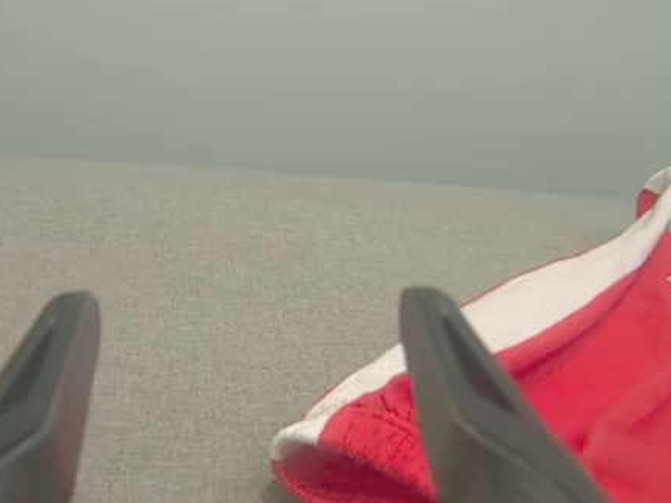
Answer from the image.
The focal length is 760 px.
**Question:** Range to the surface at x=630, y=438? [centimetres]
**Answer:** Approx. 24.5 centimeters.

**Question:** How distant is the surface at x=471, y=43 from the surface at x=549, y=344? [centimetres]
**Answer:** Approx. 50.7 centimeters.

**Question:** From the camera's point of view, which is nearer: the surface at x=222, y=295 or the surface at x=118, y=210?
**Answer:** The surface at x=222, y=295.

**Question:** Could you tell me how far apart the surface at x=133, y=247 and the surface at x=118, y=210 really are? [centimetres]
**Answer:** Approx. 4.3 centimeters.

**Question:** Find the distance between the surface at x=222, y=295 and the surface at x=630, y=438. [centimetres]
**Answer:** Approx. 16.1 centimeters.

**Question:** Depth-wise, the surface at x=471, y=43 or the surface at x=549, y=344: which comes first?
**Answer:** The surface at x=549, y=344.

